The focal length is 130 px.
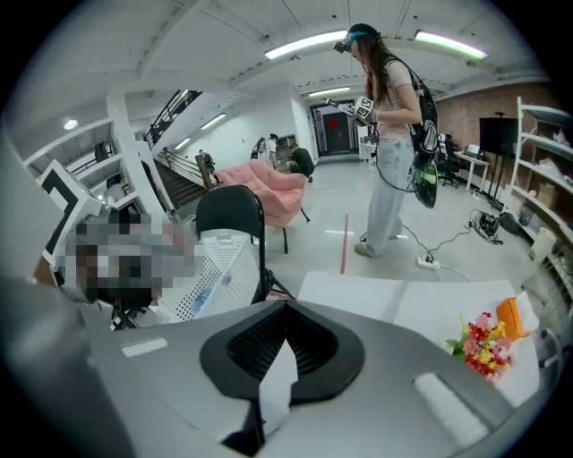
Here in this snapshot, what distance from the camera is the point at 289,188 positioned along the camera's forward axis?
4.612 feet

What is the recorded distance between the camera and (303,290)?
0.460 metres

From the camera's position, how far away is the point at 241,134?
376.8cm

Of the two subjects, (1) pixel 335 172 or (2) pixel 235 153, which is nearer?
(1) pixel 335 172

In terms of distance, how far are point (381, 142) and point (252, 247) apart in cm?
91.7

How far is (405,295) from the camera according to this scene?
1.107ft

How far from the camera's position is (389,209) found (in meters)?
0.755

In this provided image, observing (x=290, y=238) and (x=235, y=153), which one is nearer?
(x=290, y=238)

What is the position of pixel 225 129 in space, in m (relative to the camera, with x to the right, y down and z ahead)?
(-2.149, -3.628, 3.781)

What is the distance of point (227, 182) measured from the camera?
1.144m

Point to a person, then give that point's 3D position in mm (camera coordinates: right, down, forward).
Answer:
(389, 143), at (587, -512, 575)

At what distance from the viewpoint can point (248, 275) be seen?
18.39 inches

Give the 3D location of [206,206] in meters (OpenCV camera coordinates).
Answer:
(-0.381, -0.128, 0.578)

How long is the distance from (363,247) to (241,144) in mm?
4778

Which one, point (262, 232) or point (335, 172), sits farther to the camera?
point (335, 172)

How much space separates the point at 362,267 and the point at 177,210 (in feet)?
13.769

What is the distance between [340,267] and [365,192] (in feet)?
5.705

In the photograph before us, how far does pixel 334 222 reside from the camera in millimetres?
1559
